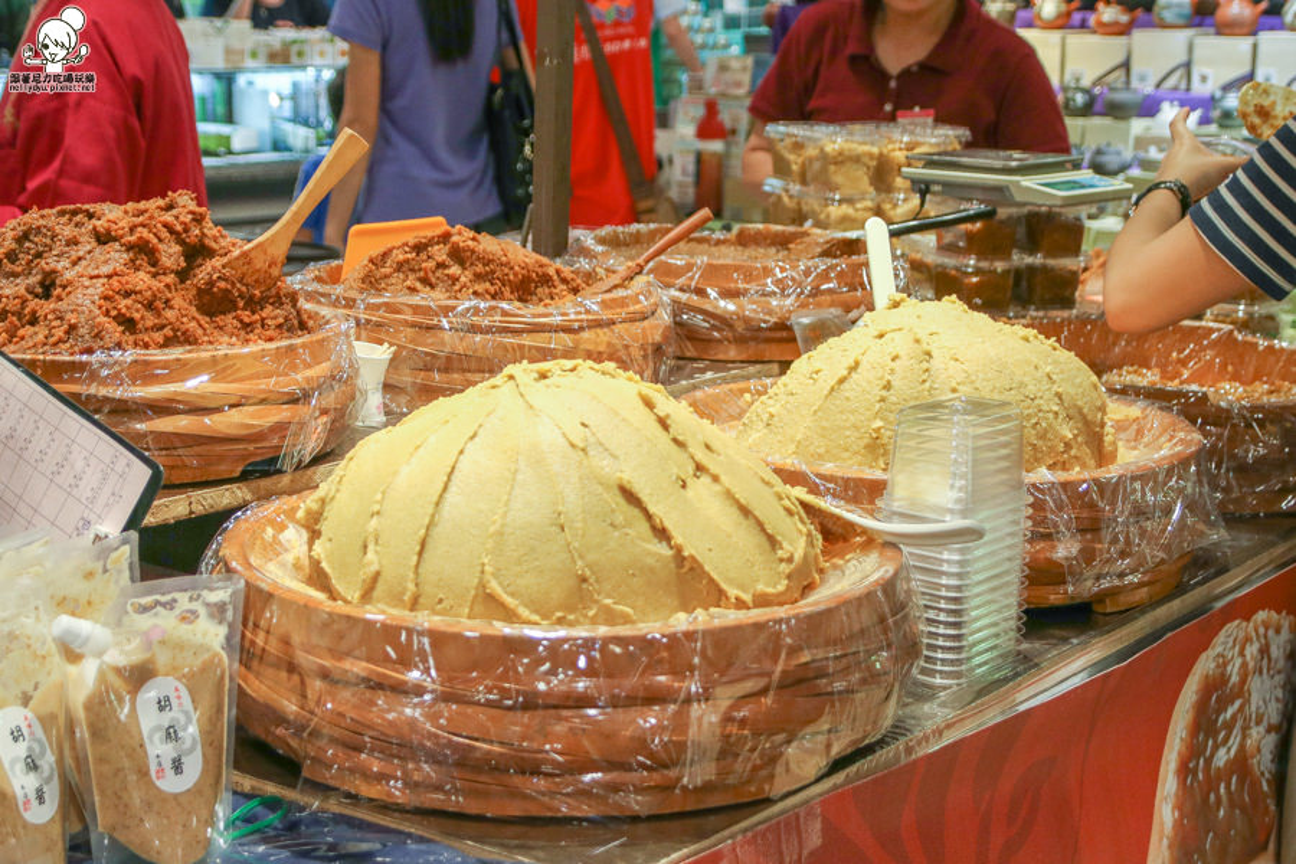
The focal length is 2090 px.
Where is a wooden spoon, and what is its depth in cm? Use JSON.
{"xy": [288, 223], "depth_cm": 204.2}
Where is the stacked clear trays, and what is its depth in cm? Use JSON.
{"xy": [962, 488], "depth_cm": 171.4}
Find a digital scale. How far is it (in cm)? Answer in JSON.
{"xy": [1013, 177], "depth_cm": 265.8}
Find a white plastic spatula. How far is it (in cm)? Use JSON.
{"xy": [902, 529], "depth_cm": 165.9}
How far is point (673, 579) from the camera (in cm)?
156.2
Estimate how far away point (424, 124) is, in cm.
375.3
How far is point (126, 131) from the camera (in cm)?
289.8
